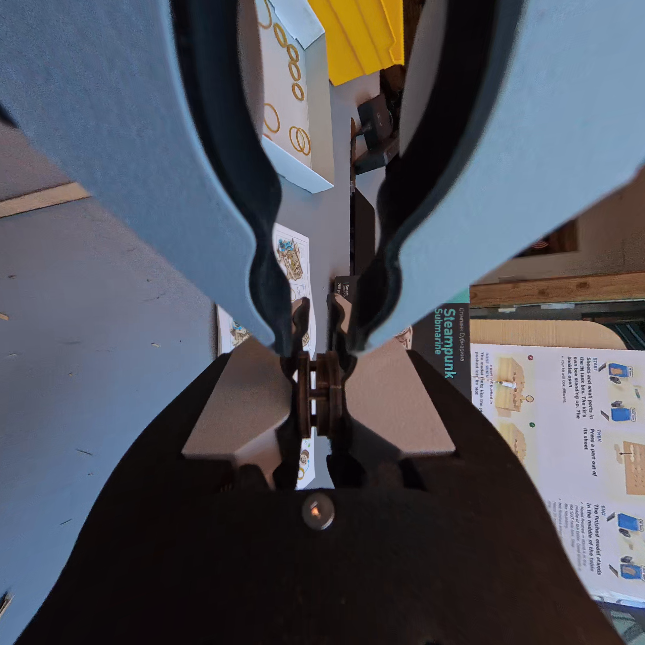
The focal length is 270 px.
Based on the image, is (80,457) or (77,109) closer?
(77,109)

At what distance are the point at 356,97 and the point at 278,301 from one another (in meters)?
0.589

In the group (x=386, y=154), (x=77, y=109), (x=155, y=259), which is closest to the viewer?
(x=77, y=109)

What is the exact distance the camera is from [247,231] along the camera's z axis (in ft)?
0.121

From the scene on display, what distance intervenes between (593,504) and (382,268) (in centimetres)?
47.9

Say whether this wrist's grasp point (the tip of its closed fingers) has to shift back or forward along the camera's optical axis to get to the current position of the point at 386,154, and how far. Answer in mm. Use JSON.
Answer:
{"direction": "forward", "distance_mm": 281}

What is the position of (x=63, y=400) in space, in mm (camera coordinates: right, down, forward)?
(-138, 42, 145)

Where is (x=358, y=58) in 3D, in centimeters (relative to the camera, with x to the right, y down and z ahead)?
(4.8, -35.2, 36.1)

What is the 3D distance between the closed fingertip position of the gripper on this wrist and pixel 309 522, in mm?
114

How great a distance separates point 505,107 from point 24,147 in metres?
0.209

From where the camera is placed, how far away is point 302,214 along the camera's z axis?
13.22 inches

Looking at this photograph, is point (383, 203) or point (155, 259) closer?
point (383, 203)

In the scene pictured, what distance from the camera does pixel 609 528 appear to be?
0.321 meters

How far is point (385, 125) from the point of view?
1.744 feet

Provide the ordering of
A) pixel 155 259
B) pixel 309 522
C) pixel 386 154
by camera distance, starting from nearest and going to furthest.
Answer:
pixel 309 522 → pixel 155 259 → pixel 386 154

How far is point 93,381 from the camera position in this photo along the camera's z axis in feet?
0.512

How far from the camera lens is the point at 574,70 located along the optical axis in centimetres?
2.3

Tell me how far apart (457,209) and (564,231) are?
4.980 meters

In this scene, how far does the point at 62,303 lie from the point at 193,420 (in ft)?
0.439

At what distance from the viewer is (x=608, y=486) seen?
326mm

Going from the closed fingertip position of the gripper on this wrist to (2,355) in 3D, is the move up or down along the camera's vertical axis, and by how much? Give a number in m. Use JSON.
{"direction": "down", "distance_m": 0.029}

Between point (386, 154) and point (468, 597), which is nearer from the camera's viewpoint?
point (468, 597)

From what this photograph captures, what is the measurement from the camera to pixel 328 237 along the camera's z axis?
0.390 m

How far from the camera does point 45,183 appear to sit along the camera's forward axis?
0.462 feet

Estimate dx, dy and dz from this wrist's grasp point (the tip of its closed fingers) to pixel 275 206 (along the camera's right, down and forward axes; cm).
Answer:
(-0.6, -0.6, -10.9)

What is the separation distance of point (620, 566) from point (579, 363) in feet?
0.767

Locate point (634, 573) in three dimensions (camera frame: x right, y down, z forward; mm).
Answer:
(359, 288, 311)
